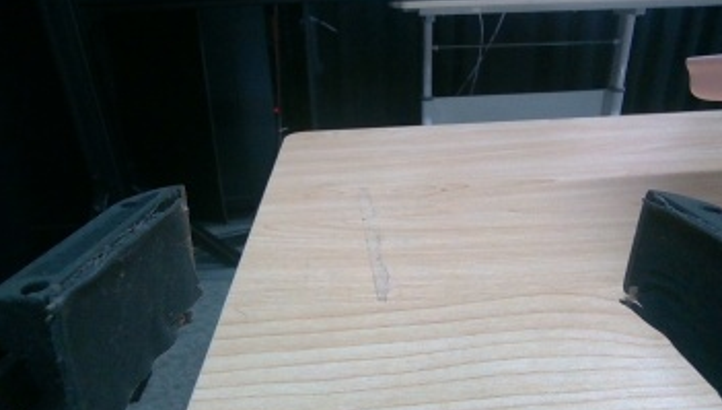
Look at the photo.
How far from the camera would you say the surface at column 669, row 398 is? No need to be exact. Around 159 millimeters.
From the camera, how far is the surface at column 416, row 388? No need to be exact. Depth: 169 millimeters.
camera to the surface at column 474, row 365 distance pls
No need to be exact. Estimated at 177 millimeters.
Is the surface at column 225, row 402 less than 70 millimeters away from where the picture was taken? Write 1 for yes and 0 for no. 0
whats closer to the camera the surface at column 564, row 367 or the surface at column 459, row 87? The closer one is the surface at column 564, row 367.
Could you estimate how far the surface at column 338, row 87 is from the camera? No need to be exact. 1205 millimeters, roughly.
